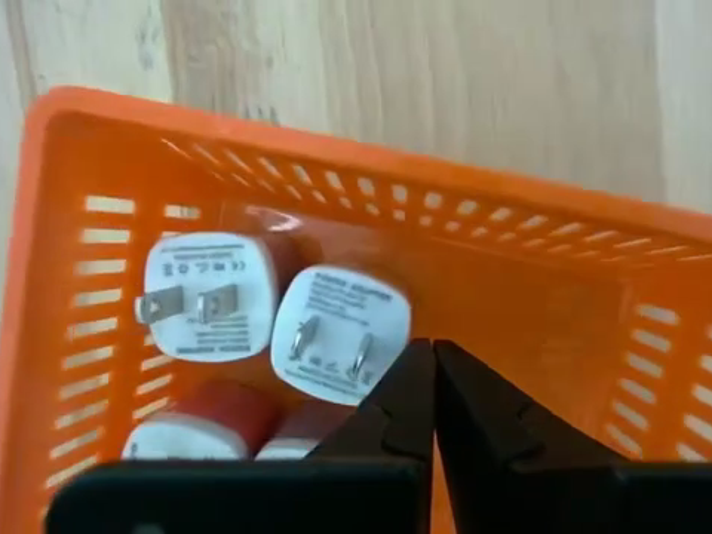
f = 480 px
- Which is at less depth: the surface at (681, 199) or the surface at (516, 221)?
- the surface at (516, 221)
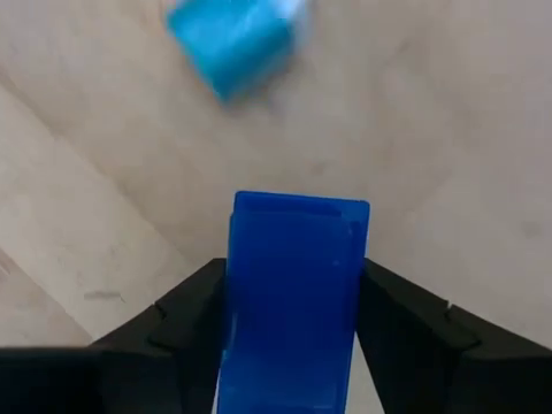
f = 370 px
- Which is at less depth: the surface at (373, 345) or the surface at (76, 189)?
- the surface at (373, 345)
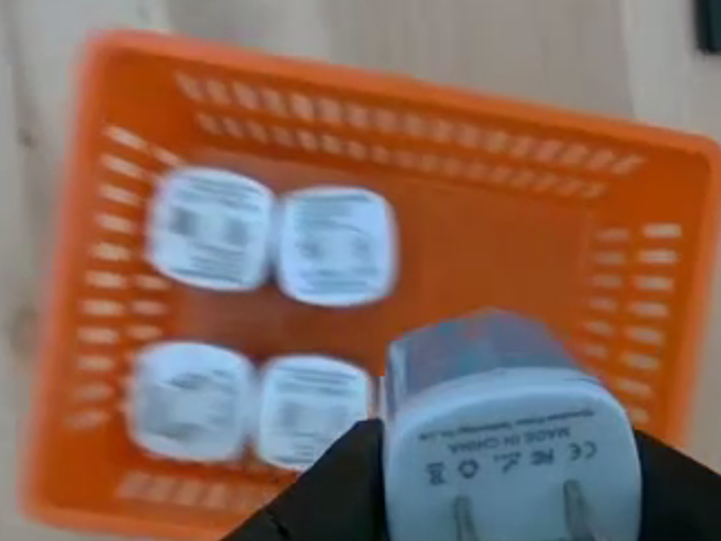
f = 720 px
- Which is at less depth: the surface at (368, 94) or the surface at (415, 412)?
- the surface at (415, 412)
